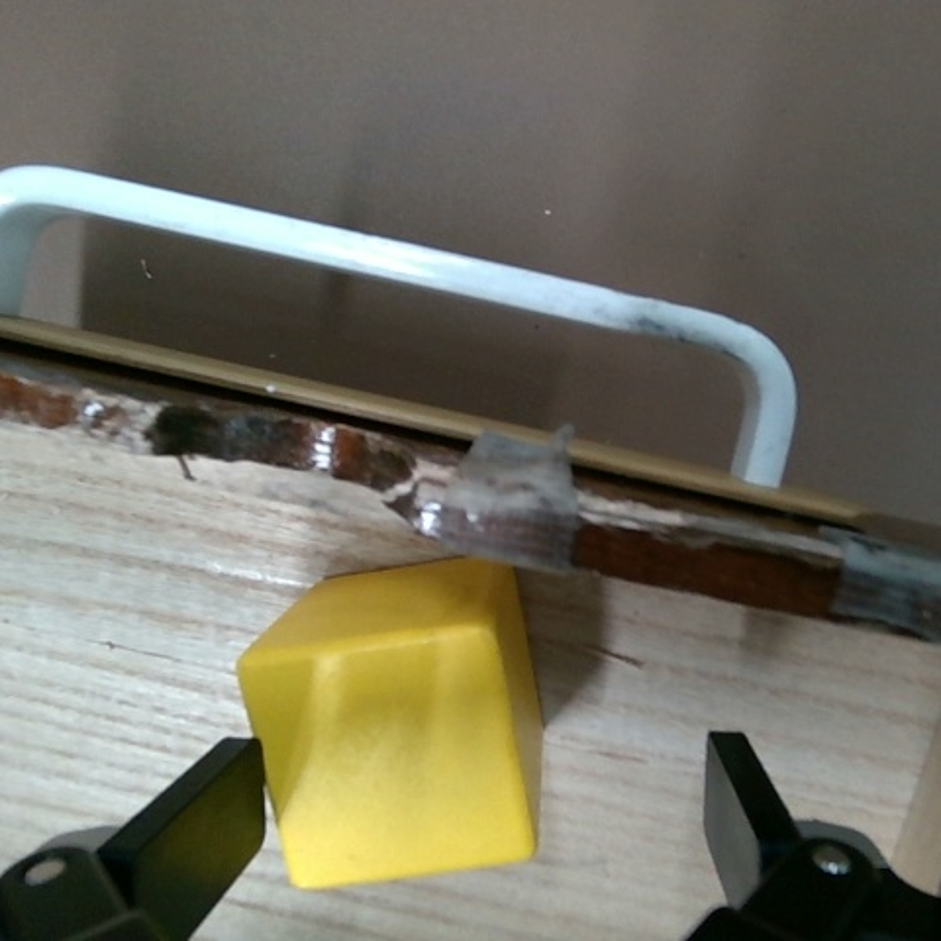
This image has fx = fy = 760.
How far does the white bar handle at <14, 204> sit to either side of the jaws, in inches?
Looks like 3.5 in left.
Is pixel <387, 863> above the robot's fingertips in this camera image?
No.
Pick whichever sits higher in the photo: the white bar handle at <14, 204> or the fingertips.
In the photo, the white bar handle at <14, 204> appears higher than the fingertips.
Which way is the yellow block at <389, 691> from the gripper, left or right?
I'm going with left.
